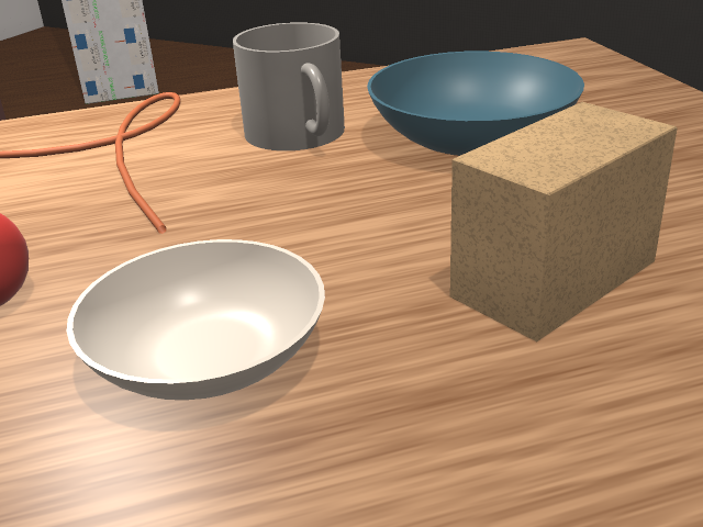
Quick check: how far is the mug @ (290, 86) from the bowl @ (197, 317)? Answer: Roughly 26.1 cm.
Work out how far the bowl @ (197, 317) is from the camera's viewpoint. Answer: It's 46.6 cm away.
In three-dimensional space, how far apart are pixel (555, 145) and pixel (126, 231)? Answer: Just about 30.5 cm.
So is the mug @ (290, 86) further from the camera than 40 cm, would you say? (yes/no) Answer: Yes
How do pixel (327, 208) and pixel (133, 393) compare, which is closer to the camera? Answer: Pixel (133, 393) is nearer the lens.
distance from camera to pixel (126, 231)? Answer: Approximately 57.2 cm.
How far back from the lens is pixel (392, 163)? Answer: Estimated at 65.0 cm.
